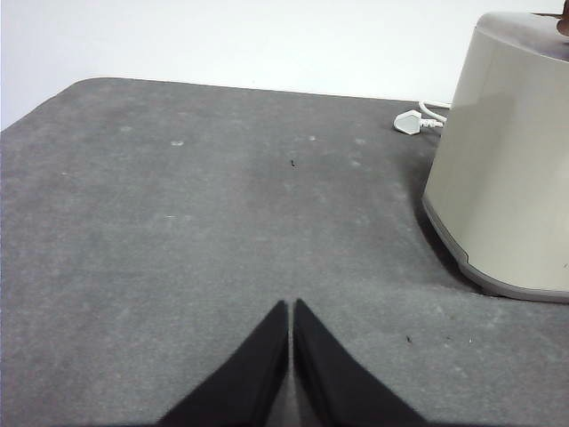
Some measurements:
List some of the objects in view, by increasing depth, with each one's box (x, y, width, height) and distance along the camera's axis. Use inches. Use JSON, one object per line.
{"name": "beige rounded appliance", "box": [423, 13, 146, 289], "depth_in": 10.8}
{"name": "white power plug", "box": [394, 109, 50, 26], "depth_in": 23.2}

